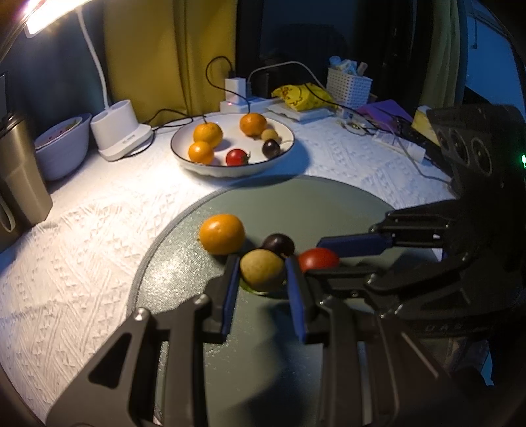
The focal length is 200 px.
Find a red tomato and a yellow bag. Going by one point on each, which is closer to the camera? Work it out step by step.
Red tomato: at (236, 157), depth ≈ 22.6 cm
Yellow bag: at (298, 98), depth ≈ 36.6 cm
Depths: 22.6 < 36.6
Closer to the camera: red tomato
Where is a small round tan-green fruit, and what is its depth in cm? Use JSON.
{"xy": [262, 267], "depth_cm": 10.7}
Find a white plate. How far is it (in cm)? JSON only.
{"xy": [234, 138], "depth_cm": 30.0}
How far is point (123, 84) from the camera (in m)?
0.255
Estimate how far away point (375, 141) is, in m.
0.354
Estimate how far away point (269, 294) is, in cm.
14.2
